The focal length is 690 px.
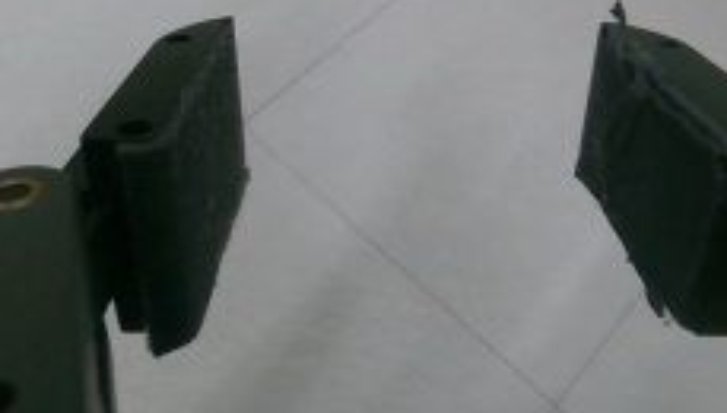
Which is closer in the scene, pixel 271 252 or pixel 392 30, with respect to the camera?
pixel 271 252

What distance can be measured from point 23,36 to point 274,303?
100 millimetres

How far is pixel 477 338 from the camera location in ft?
0.475

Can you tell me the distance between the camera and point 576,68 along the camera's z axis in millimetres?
172

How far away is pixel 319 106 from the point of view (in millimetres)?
168

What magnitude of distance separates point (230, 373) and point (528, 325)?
0.062 metres

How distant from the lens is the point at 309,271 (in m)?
0.151

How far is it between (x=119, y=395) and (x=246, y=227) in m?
0.042

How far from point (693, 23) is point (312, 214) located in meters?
0.112

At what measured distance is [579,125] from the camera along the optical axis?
0.542ft

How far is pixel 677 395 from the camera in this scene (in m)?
0.140

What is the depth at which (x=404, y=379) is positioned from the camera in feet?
0.464

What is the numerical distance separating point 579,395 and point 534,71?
3.07 inches

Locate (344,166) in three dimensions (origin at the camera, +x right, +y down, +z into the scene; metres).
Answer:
(-0.004, -0.010, 0.161)

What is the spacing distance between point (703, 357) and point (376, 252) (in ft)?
0.231

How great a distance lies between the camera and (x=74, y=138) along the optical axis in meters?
0.165

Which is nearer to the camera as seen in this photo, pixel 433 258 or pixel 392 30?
pixel 433 258

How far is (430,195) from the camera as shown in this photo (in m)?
0.158

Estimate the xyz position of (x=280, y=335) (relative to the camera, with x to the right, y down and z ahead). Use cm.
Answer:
(-1.7, 2.6, 14.6)

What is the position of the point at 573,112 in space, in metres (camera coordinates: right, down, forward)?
(0.051, -0.023, 0.167)
